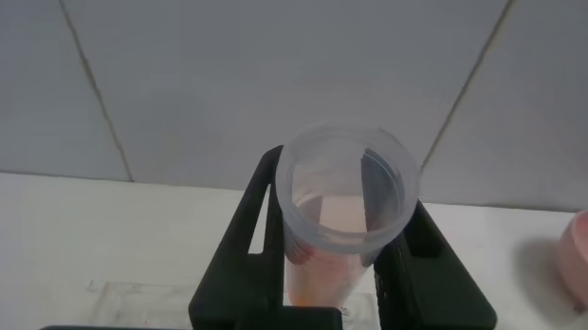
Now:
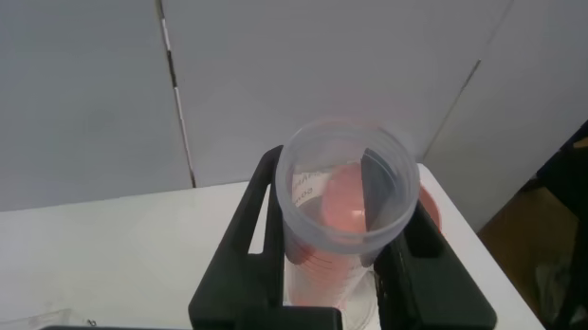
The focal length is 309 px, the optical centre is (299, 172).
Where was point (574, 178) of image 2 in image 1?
out of view
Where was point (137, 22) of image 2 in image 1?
[466, 45]
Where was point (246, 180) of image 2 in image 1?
[454, 203]
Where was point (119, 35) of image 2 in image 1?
[443, 55]
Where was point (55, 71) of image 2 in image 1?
[374, 79]
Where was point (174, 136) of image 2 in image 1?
[424, 150]
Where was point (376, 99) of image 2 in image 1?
out of view
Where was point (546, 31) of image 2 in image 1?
out of view
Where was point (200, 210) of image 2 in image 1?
hidden
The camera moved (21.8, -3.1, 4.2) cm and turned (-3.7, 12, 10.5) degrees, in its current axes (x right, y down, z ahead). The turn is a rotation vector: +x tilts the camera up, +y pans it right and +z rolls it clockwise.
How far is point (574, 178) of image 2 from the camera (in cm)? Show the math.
Same point in image 1: out of view, so can't triangulate
Estimated depth ≈ 82.9 cm
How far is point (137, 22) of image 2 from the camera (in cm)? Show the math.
Same point in image 1: (466, 45)
Lens distortion: small
With the camera's turn undone = (466, 45) rotated by (3.7, -12, -10.5) degrees = (368, 10)
Parallax in x = 368 - 137 = 231 px
Pixels from centre = 368 - 299 = 69 px
Depth = (focal length · move right - pixels from centre · move ahead) / parallax = (309 · 21.8 - 69 · 4.2) / 231 = (6736.2 - 289.8) / 231 = 6446.4 / 231 = 27.9 cm
